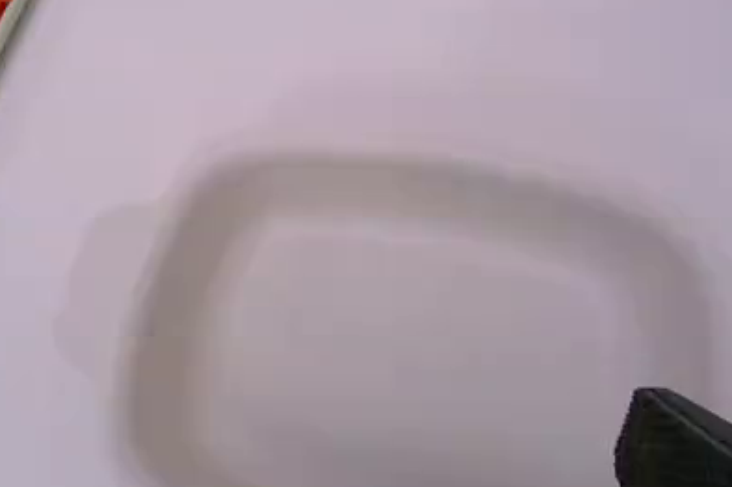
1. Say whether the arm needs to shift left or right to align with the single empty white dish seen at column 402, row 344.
right
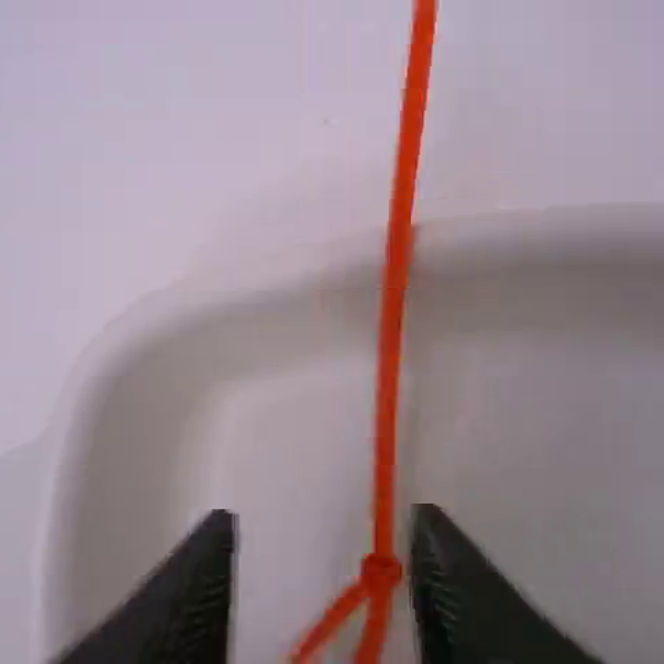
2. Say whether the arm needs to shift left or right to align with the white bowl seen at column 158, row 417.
left
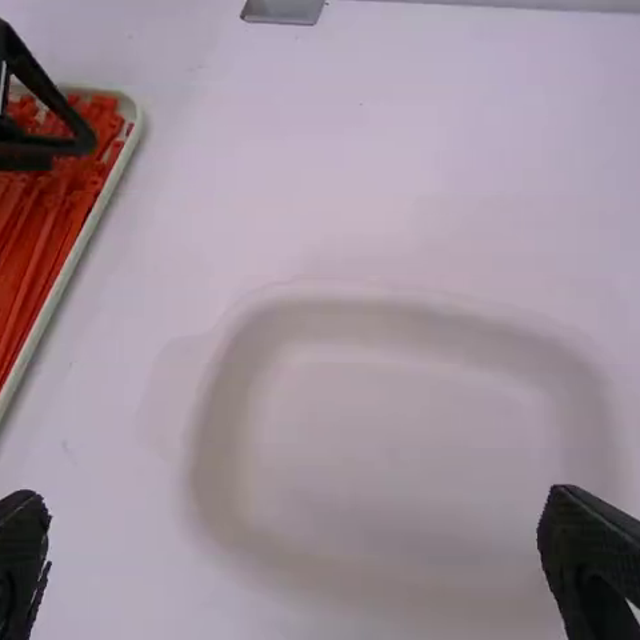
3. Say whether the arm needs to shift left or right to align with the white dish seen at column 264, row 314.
left
